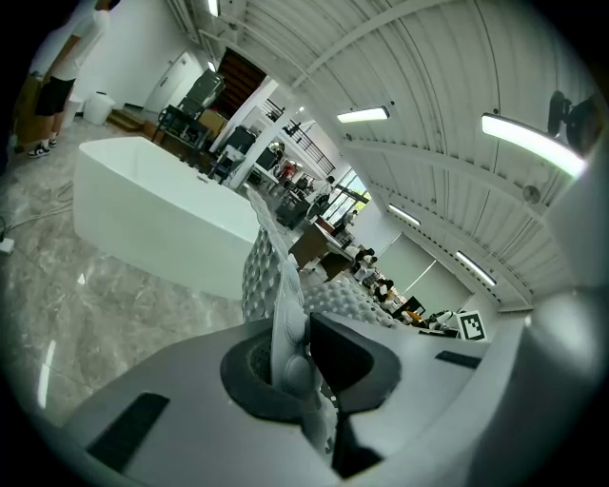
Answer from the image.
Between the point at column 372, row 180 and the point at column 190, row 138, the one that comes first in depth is the point at column 190, row 138.
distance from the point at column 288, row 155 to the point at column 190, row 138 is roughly 336 centimetres
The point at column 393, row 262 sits 512 centimetres from the camera.
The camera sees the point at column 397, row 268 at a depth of 494 centimetres.
